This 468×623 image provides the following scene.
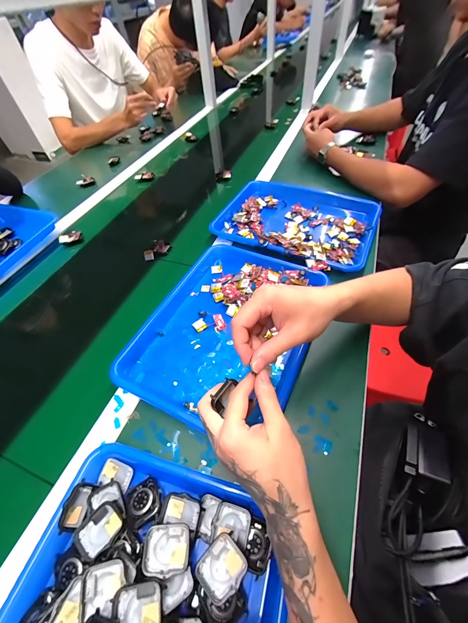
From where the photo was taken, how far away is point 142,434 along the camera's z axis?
0.350 m

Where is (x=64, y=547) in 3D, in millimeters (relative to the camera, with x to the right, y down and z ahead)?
(-181, 251, 277)

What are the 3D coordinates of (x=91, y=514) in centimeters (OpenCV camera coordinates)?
(-15.6, 22.3, 28.5)

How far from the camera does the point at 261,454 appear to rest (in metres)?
0.220

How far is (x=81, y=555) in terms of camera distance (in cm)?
26.1

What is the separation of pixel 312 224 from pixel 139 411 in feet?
1.679

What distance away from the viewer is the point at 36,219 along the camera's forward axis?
618mm

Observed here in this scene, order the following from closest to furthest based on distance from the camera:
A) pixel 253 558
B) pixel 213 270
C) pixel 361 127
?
1. pixel 253 558
2. pixel 213 270
3. pixel 361 127

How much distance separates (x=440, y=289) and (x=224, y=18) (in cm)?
250.7

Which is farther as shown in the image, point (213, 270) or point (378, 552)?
point (213, 270)

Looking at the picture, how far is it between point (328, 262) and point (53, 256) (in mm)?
612

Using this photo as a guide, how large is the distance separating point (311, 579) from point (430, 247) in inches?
36.68

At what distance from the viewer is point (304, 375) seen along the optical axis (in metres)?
0.389

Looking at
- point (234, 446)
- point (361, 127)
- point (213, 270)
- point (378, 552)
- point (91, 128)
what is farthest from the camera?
point (91, 128)

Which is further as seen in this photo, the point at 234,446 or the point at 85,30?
the point at 85,30

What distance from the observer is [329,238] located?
1.799 feet

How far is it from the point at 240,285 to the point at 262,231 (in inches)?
6.64

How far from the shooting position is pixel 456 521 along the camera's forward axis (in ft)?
1.093

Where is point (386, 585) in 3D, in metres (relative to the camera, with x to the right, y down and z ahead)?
(0.182, 0.327, 0.310)

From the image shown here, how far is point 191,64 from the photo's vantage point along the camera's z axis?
1161mm

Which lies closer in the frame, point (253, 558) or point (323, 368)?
point (253, 558)

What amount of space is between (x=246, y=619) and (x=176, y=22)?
1.812m

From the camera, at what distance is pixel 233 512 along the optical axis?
0.913 ft
